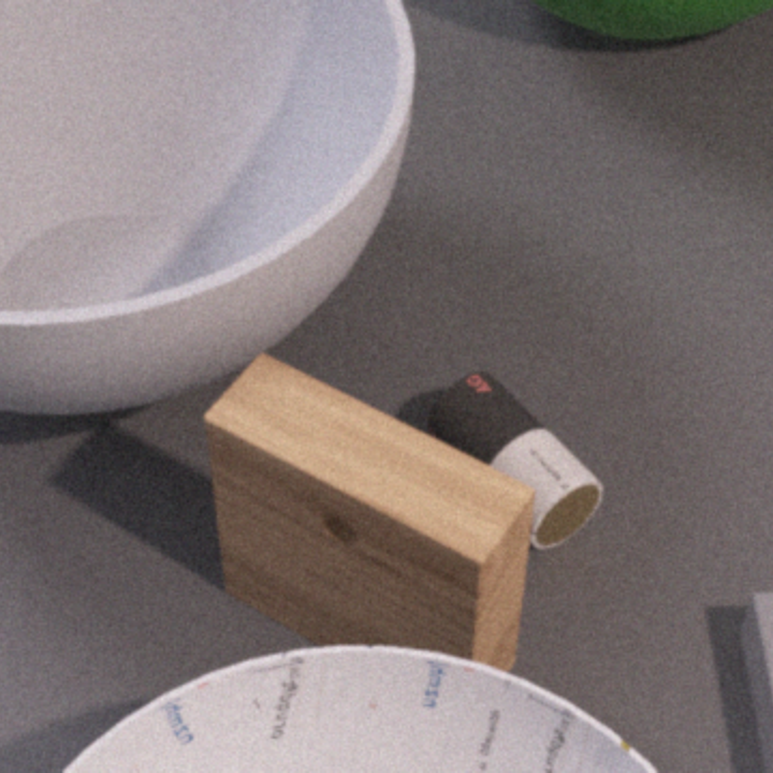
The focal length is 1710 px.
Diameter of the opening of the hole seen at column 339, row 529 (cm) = 1.1 cm
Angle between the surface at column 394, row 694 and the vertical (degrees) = 17°
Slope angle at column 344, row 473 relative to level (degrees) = 1°
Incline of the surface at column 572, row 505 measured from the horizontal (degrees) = 90°
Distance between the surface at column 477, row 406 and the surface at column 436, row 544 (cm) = 10.1 cm
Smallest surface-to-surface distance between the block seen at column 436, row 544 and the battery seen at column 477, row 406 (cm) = 3.1 cm
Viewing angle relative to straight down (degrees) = 40°
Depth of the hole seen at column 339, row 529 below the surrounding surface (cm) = 0.5 cm
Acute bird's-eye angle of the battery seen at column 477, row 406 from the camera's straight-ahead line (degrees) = 36°
